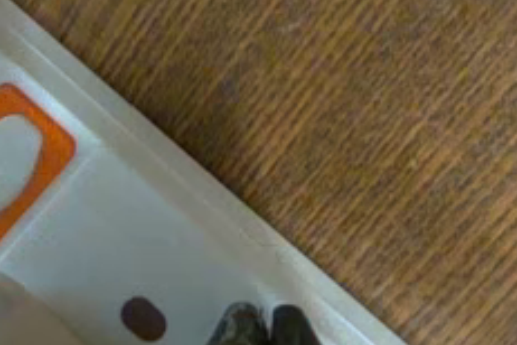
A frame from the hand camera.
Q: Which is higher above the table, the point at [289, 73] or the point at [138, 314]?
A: It's the point at [138, 314].
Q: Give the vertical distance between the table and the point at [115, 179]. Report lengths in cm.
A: It's 2.2cm up.
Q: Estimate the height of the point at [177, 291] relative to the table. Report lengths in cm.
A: Its height is 2.4cm.
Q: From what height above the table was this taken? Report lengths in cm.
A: The camera is at 11.3cm.
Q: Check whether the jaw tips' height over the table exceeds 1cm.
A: yes
